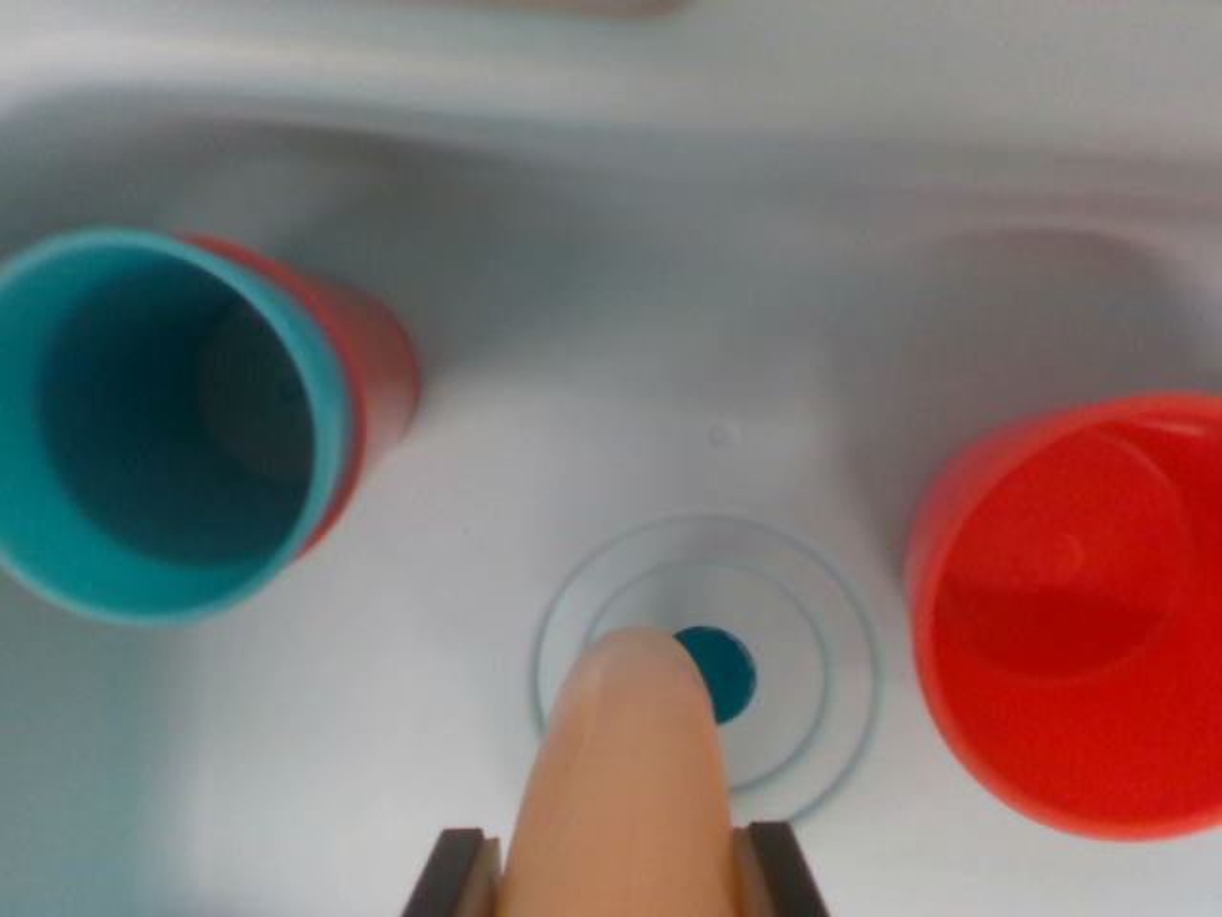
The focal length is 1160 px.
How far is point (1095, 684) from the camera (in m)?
0.19
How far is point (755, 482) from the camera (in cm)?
19.2
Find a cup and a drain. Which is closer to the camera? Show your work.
Cup: pixel (163, 425), depth ≈ 16.6 cm
Drain: pixel (711, 650), depth ≈ 19.8 cm
Comparison: 16.6 < 19.8
Closer: cup
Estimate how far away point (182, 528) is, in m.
0.15
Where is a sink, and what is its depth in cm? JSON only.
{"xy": [631, 249], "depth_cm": 18.4}
